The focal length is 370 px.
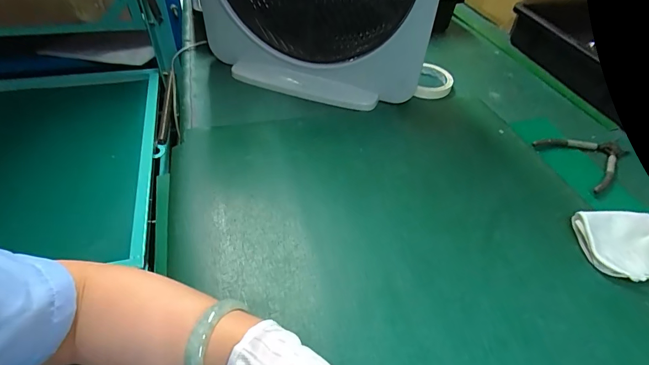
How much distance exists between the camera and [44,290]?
266 mm

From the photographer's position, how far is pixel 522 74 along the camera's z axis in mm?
714

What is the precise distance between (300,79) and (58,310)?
45.5 centimetres

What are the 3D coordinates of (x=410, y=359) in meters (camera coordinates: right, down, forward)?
(0.076, 0.157, 0.326)

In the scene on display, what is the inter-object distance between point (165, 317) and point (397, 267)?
23.4 cm

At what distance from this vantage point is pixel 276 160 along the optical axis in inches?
19.31

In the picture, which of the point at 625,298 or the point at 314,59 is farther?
the point at 314,59

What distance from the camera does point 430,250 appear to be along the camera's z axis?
41.6cm

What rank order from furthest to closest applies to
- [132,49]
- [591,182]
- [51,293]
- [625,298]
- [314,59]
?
[132,49] > [314,59] > [591,182] > [625,298] > [51,293]

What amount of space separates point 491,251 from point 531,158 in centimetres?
19.8

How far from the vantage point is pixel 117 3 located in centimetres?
66.9

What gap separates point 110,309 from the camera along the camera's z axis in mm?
284

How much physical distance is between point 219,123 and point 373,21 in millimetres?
316

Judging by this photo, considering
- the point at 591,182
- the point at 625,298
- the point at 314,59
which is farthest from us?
the point at 314,59

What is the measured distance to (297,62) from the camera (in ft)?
1.966

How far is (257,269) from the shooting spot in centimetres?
37.7

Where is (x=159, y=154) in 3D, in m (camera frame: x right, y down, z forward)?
(-0.303, -0.052, 0.673)

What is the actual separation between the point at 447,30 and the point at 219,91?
1.778 ft

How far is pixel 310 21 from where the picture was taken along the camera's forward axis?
659 millimetres

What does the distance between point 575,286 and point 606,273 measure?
1.69 inches

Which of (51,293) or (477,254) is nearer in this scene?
(51,293)

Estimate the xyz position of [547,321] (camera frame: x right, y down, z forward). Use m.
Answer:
(0.216, 0.135, 0.357)
